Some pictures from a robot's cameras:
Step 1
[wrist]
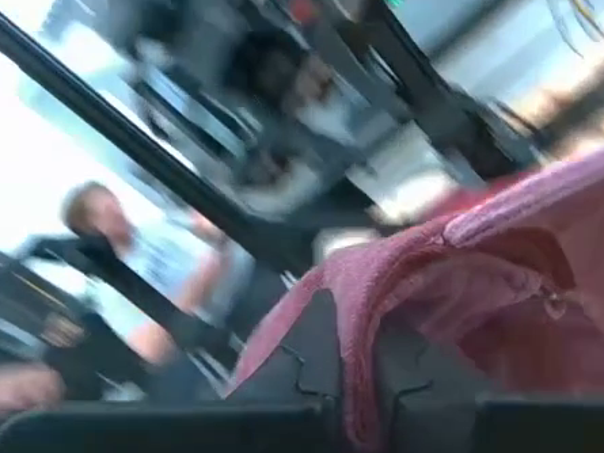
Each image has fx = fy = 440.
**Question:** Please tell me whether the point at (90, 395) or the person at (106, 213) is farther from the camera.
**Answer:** the point at (90, 395)

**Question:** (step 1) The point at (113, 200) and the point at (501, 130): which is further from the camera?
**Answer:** the point at (113, 200)

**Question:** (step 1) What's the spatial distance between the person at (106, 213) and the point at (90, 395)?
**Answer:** 1.10 metres

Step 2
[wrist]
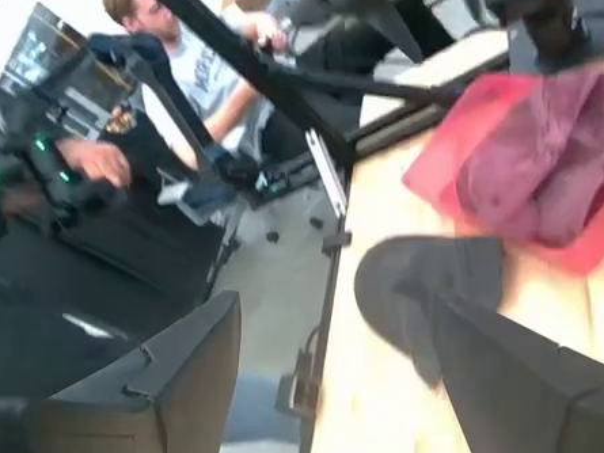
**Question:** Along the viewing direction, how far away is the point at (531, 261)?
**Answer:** 0.48 metres

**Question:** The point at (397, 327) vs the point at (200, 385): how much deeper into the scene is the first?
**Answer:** 0.44 metres

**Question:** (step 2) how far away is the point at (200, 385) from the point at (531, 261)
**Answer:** 0.49 metres

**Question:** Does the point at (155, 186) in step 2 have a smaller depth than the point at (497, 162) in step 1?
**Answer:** no

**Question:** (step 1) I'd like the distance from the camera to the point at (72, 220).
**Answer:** 1.63 metres

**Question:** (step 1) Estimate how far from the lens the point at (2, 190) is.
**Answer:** 2.54 metres

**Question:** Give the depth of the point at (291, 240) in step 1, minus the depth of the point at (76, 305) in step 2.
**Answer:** -1.40 metres

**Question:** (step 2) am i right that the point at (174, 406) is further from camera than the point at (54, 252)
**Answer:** no

